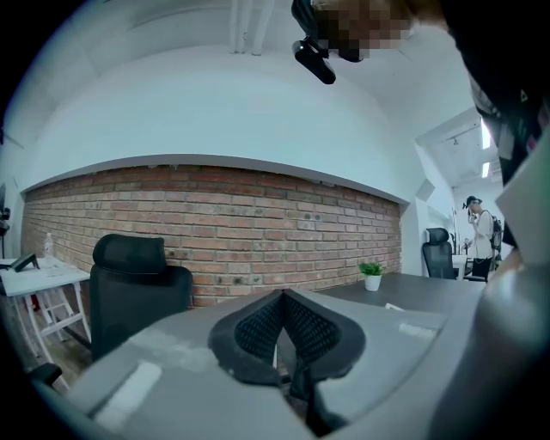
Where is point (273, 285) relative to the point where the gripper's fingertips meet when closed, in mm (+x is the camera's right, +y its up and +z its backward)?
(-26, -278, -521)

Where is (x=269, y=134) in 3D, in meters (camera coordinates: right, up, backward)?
(-0.039, 0.443, -0.582)

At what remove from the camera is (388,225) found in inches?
36.98

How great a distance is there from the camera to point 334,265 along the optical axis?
2.424ft

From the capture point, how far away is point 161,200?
0.536 meters

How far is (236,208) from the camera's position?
63.6cm

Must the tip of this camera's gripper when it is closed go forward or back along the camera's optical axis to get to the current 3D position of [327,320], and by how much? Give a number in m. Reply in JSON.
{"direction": "back", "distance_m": 0.053}

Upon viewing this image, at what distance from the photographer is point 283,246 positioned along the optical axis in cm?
67.3

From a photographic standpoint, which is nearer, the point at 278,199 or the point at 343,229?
the point at 278,199

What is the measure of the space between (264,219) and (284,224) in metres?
0.114

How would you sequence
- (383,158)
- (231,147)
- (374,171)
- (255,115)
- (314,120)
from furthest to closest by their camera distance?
(383,158) > (374,171) > (314,120) > (255,115) > (231,147)

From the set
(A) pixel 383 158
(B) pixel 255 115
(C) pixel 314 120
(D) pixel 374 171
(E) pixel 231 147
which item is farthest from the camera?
(A) pixel 383 158

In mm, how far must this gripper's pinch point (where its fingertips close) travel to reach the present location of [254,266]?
551

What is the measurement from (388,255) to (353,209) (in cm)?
57.5

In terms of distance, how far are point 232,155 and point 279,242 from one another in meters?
0.483

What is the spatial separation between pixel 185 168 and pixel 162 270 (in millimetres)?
523

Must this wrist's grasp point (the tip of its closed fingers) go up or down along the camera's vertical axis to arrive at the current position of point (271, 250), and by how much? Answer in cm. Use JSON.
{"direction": "down", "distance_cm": 9.4}

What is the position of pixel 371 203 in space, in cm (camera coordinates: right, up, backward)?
(75.8, 15.0, -90.2)

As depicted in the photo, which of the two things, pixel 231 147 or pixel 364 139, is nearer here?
pixel 231 147

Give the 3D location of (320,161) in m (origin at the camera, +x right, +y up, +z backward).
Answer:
(0.231, 0.327, -0.641)

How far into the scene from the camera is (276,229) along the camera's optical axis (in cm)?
67.5

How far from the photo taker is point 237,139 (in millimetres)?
537

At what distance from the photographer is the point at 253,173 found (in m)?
0.680

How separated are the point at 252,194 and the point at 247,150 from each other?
220mm

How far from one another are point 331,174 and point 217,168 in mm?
614

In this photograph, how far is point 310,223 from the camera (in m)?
0.730

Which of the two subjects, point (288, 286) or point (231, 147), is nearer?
point (231, 147)
